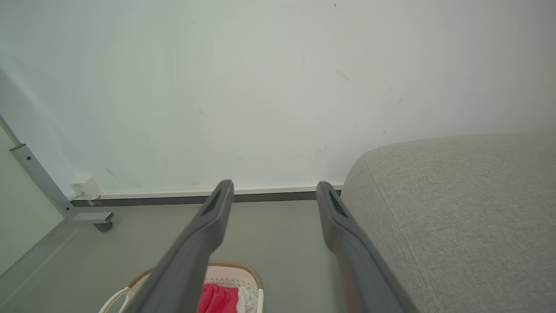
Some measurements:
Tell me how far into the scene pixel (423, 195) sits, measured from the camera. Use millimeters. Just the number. 281
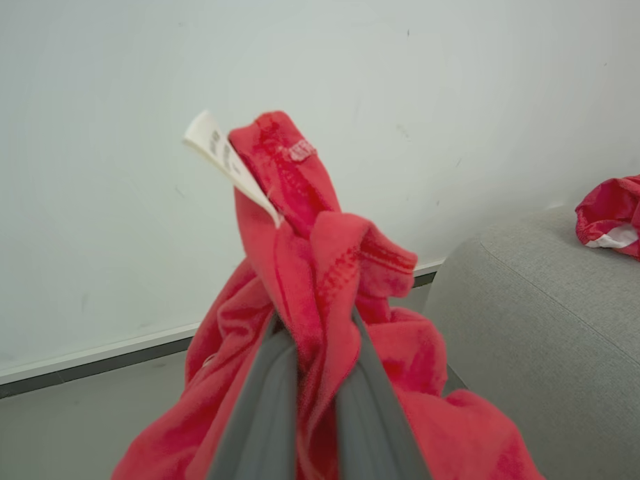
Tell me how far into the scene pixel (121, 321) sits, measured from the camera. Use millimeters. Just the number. 655
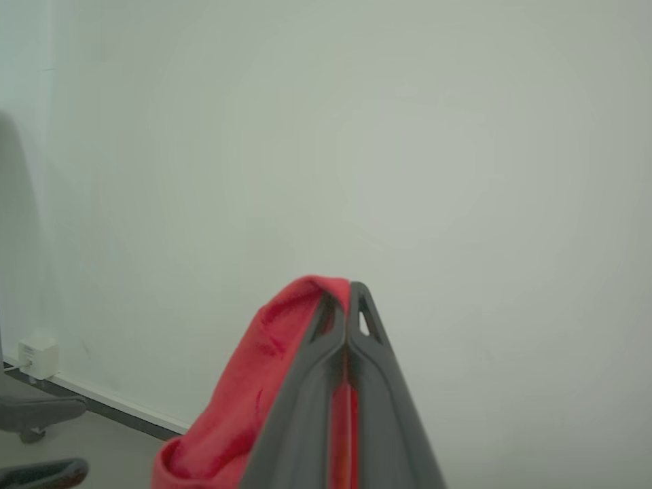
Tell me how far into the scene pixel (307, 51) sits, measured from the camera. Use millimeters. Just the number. 615
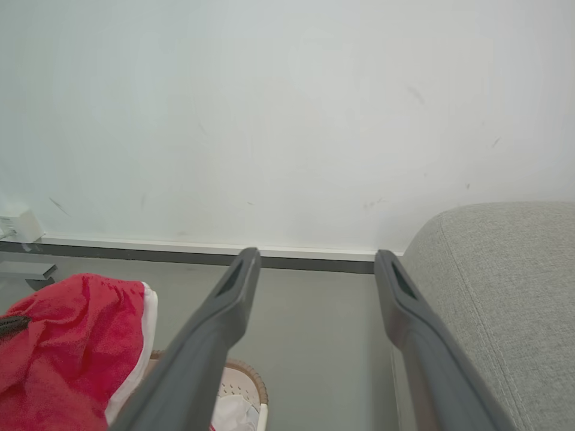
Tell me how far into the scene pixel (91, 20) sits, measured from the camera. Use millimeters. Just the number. 593
